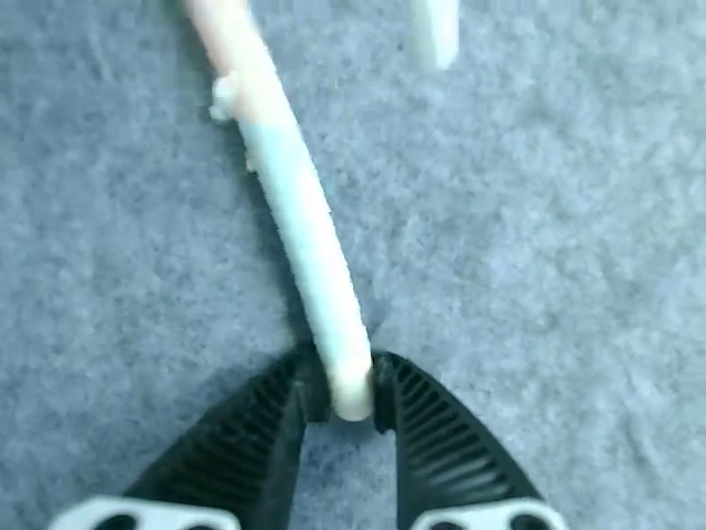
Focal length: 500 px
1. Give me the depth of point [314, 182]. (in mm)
117 millimeters
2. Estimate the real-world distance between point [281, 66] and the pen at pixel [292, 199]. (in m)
0.038 meters
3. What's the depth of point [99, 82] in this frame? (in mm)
122 millimeters
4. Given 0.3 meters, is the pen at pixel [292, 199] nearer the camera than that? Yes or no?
Yes
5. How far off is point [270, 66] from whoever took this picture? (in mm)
117 millimeters
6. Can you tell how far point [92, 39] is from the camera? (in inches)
4.8 inches
